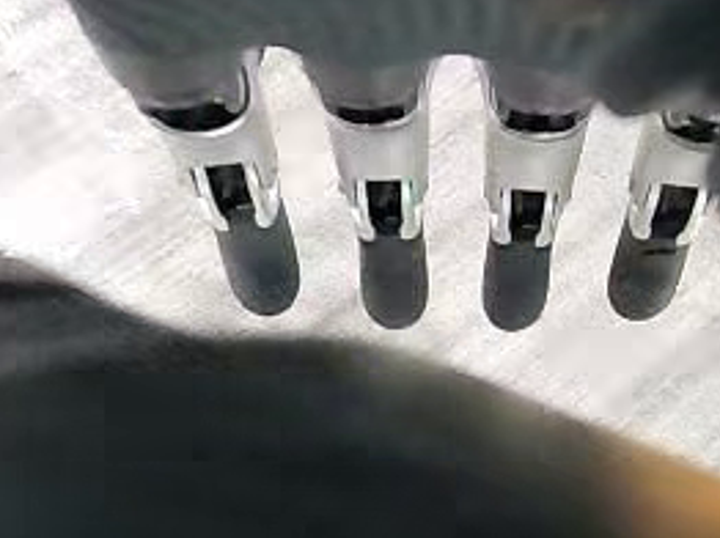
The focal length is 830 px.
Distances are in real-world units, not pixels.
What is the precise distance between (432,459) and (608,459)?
0.069 ft

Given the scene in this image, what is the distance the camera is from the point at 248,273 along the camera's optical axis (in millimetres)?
167

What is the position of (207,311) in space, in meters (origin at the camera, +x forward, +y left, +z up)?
(0.641, 0.110, -0.034)

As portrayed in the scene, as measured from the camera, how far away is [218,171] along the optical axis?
0.471ft

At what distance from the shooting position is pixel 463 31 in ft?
0.281

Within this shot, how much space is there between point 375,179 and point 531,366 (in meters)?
0.502

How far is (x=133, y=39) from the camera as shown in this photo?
99 millimetres

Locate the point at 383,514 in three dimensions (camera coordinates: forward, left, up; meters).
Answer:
(0.085, -0.002, -0.026)

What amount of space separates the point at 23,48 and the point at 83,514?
677 mm

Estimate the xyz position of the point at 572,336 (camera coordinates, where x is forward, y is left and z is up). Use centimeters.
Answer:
(63.3, -16.6, -5.1)

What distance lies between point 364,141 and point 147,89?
1.41 inches

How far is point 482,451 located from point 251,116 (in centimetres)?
6.7

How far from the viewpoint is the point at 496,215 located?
15.9cm

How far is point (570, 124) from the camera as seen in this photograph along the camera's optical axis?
0.435 feet

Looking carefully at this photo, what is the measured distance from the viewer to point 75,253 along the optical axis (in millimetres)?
655

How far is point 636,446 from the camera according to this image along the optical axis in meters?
0.097

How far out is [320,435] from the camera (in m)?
0.097
